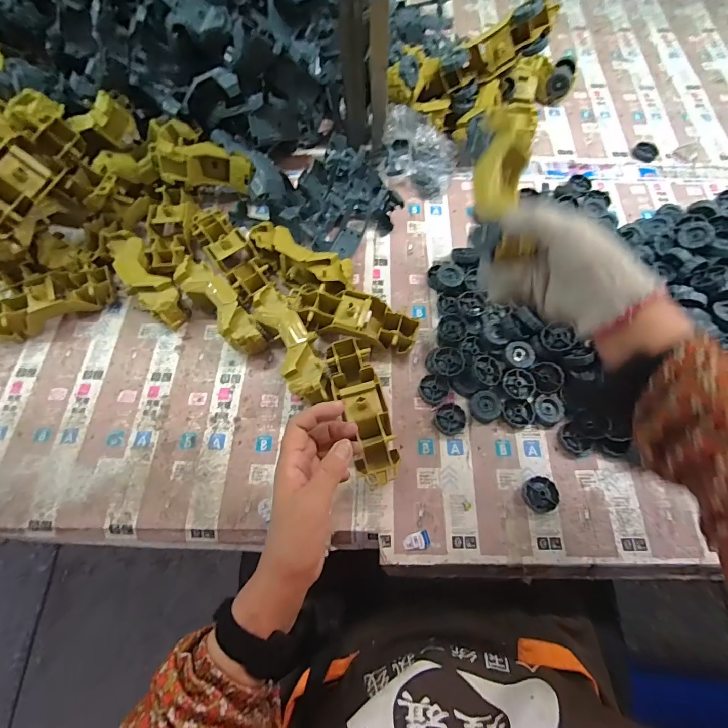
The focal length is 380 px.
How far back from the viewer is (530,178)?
2.135 ft

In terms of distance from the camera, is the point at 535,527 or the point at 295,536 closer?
the point at 295,536

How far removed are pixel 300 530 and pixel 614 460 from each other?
39.2cm

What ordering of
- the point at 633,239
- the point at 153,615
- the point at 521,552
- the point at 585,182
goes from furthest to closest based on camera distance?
the point at 153,615 > the point at 585,182 > the point at 633,239 > the point at 521,552

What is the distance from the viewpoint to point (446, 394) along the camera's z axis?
0.492 m

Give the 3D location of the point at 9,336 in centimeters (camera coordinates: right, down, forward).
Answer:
(-49.8, -3.8, 53.6)

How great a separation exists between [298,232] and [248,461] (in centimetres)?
34.1

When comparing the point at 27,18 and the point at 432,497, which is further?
the point at 27,18

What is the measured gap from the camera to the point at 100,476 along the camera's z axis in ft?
1.539

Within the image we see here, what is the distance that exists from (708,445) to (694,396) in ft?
0.115

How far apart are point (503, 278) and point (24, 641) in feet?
4.967

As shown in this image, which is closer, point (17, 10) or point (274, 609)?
point (274, 609)

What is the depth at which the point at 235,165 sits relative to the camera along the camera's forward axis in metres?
0.583

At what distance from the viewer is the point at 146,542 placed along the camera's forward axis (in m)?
0.447

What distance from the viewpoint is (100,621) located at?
1.037 m

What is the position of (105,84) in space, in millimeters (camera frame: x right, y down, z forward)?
(-368, -397, 542)

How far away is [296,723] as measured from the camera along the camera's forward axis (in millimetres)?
393

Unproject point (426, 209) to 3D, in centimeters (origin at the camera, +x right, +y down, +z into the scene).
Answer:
(10.2, -25.1, 62.2)

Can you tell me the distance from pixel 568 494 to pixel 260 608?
14.18 inches

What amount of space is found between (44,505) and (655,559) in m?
0.709

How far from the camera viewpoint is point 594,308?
33.3 centimetres

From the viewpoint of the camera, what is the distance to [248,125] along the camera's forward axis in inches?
23.53

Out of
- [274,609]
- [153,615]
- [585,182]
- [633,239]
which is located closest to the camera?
[274,609]
